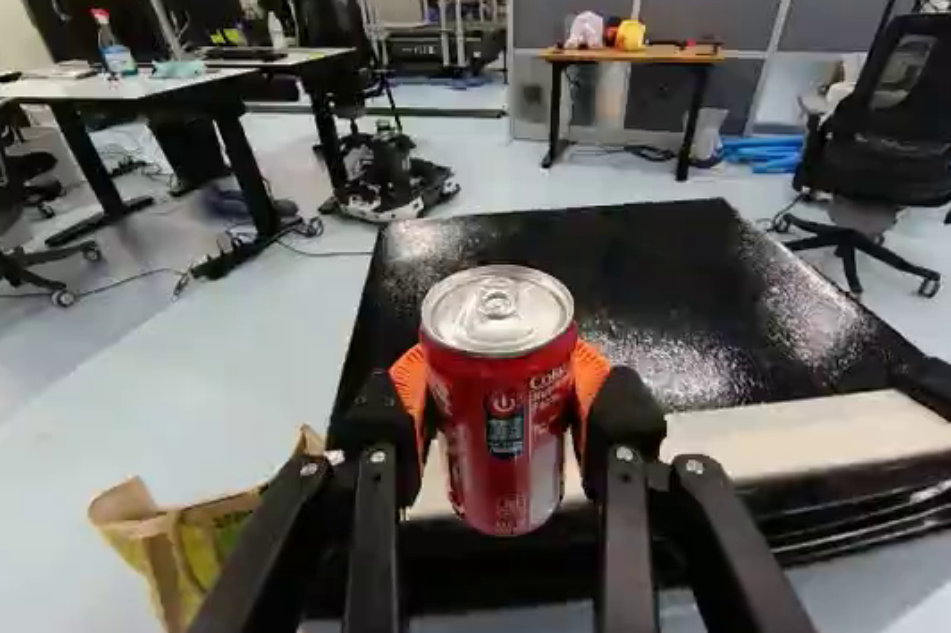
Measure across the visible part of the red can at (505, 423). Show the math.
Physical size ≈ 12.1 cm
Endpoints: (491, 265), (516, 534)
Apparent size = √((516 − 491)² + (534 − 265)²) = 270 px
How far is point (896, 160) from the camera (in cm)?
149.6
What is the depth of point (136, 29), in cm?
164.6
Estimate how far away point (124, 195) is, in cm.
275.6
